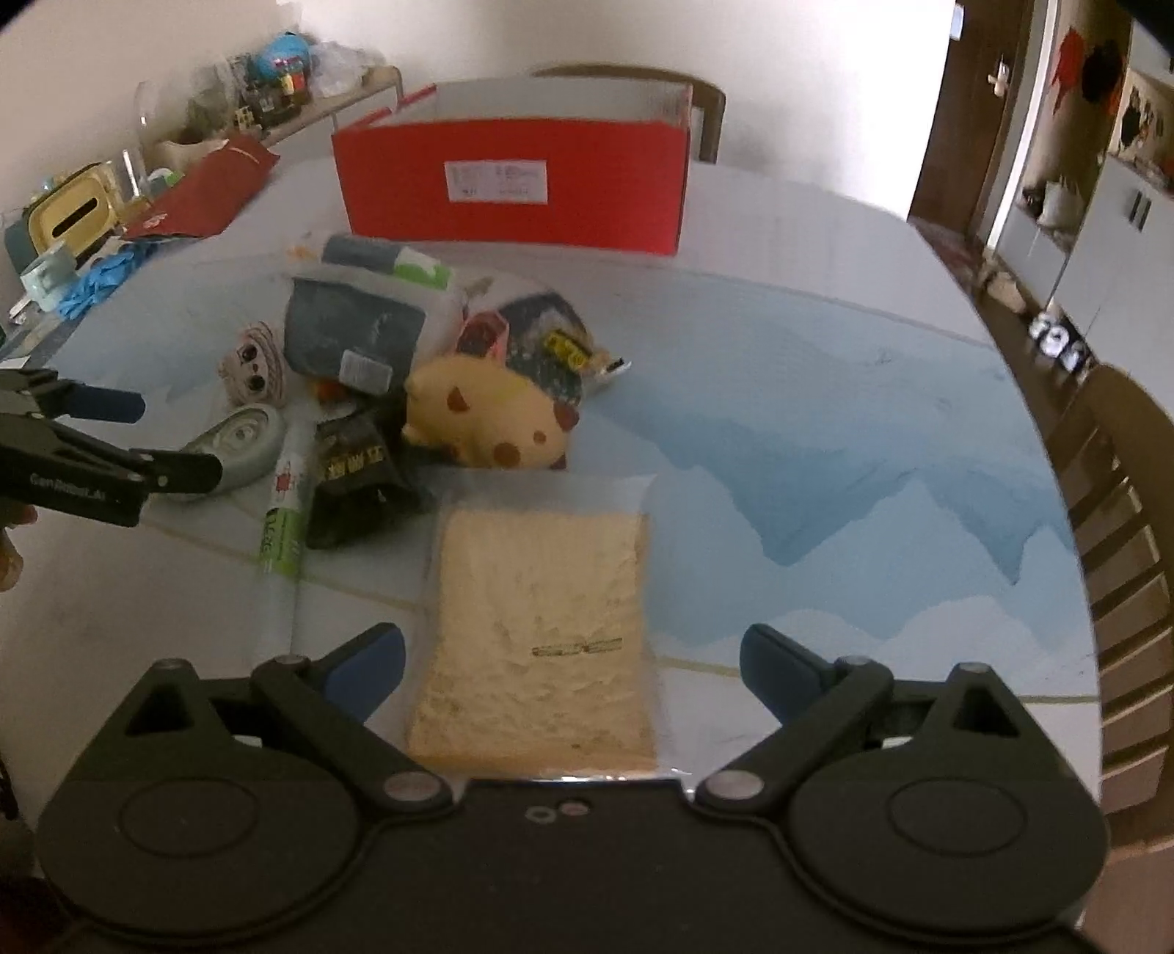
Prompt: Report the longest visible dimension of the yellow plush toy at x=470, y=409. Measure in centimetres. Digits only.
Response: 7.2

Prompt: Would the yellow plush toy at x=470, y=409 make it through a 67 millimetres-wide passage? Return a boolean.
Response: True

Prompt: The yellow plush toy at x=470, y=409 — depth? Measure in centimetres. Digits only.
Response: 22.3

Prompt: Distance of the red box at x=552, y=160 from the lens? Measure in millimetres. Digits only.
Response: 333

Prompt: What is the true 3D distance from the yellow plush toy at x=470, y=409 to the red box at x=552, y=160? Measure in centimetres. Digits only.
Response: 23.2

